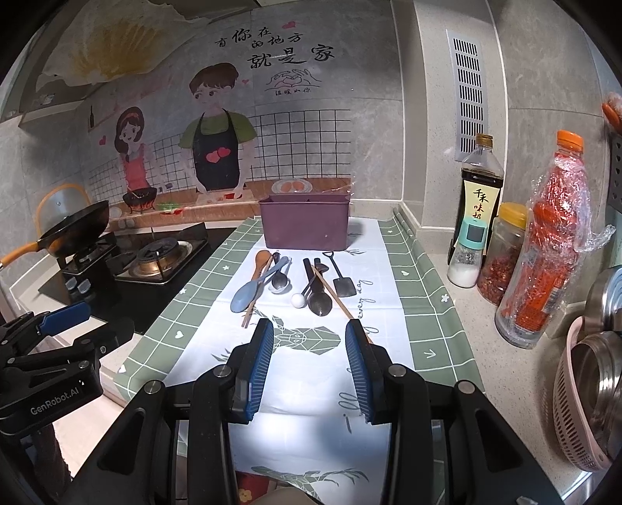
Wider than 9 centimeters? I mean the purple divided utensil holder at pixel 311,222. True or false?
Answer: True
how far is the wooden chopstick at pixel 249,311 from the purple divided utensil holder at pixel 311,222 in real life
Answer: 23 centimeters
